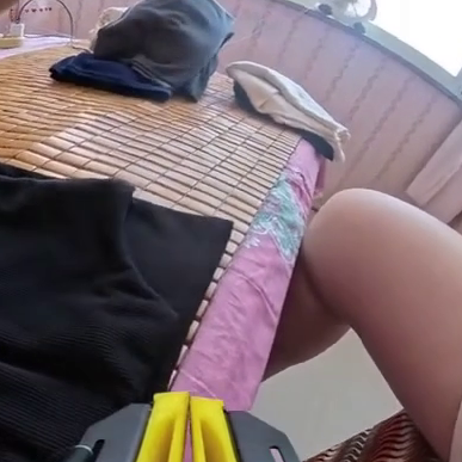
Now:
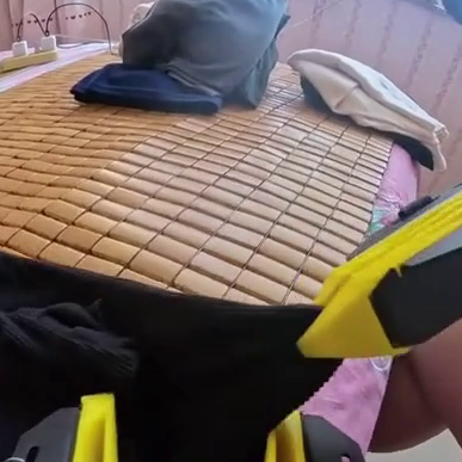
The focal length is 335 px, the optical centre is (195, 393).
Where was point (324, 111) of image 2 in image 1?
[249, 110]
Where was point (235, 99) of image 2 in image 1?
[182, 93]
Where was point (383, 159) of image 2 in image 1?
[292, 146]
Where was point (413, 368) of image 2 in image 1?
[310, 273]
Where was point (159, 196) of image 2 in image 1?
[126, 145]
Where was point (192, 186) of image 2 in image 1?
[150, 143]
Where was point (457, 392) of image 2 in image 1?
[342, 278]
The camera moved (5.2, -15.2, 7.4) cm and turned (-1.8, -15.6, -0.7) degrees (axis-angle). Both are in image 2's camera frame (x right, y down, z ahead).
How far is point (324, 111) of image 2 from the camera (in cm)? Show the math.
In image 1: (249, 110)
Lens distortion: too large to triangulate
Depth ≈ 46.8 cm
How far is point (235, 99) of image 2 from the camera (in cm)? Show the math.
In image 1: (182, 93)
Lens distortion: too large to triangulate
Depth ≈ 42.6 cm
